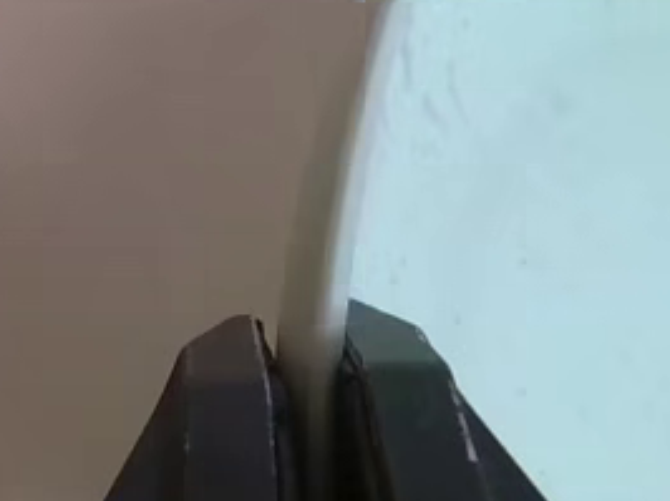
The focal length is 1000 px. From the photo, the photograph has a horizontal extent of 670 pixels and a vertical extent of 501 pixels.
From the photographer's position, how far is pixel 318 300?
84 millimetres

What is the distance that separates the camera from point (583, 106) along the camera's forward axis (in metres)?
0.14

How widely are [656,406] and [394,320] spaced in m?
0.07

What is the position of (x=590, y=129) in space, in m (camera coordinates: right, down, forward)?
(0.035, -0.017, 0.144)

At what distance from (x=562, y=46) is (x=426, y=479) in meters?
0.09

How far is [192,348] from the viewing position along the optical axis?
3.21 inches

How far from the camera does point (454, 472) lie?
0.232 feet

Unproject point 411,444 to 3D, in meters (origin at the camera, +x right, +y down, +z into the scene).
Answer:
(0.005, 0.014, 0.072)

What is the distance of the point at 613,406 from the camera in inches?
5.51

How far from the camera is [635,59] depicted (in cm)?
15.3

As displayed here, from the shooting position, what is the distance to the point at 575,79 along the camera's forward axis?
0.470 ft

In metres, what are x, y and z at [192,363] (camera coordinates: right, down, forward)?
(-0.011, 0.009, 0.079)

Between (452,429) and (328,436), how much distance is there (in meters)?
0.01

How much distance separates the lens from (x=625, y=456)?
0.460 feet

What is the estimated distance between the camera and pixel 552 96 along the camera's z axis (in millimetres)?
140
